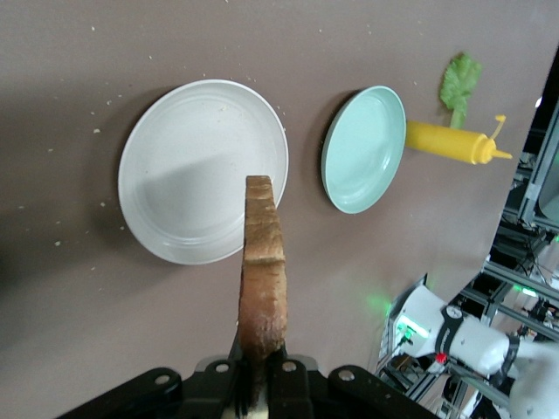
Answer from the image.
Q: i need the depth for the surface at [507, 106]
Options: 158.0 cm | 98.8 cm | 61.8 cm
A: 98.8 cm
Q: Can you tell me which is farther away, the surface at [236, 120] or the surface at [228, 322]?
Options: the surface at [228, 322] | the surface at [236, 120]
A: the surface at [228, 322]
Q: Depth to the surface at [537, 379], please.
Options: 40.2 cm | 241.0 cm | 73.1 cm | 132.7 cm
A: 73.1 cm
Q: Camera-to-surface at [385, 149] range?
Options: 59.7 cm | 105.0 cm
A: 59.7 cm
